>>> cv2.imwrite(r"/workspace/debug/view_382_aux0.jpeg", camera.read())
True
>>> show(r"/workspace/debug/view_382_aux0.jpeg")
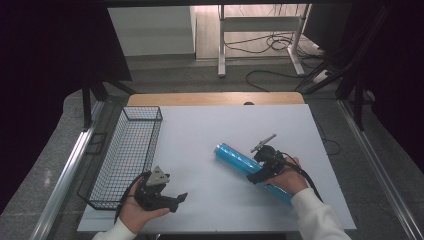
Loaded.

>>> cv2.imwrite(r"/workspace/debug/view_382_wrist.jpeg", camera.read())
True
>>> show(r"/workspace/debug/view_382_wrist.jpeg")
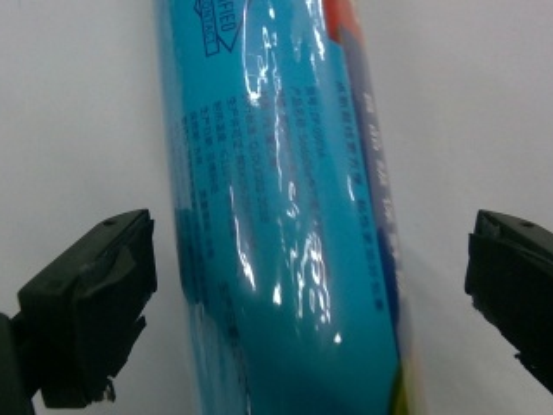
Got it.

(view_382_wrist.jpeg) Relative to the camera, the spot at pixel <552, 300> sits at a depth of seven centimetres.
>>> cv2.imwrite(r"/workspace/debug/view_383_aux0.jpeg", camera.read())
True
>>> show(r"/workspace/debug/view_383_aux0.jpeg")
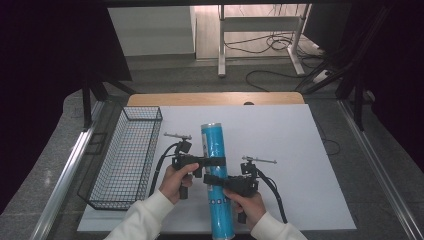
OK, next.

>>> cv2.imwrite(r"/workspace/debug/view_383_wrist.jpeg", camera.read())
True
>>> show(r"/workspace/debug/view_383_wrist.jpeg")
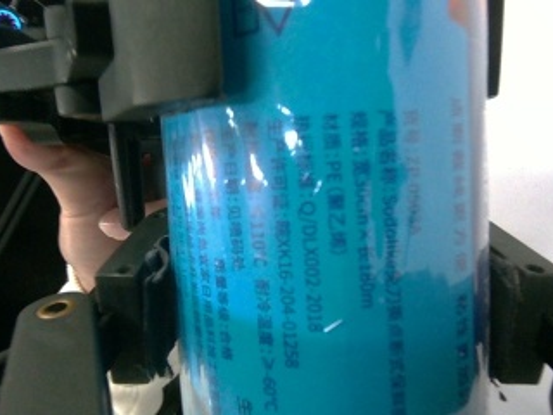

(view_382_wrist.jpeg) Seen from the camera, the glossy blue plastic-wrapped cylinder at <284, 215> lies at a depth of eight centimetres.
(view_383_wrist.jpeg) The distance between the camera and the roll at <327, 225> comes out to five centimetres.
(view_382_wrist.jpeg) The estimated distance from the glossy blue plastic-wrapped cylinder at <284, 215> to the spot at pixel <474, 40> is twelve centimetres.
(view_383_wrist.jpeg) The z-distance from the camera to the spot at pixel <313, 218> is five centimetres.
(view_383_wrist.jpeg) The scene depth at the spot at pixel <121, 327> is seven centimetres.
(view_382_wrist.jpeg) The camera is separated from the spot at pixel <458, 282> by thirteen centimetres.
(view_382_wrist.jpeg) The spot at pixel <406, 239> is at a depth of thirteen centimetres.
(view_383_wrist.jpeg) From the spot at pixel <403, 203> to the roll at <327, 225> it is one centimetre.
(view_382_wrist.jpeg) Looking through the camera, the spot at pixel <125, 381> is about thirteen centimetres away.
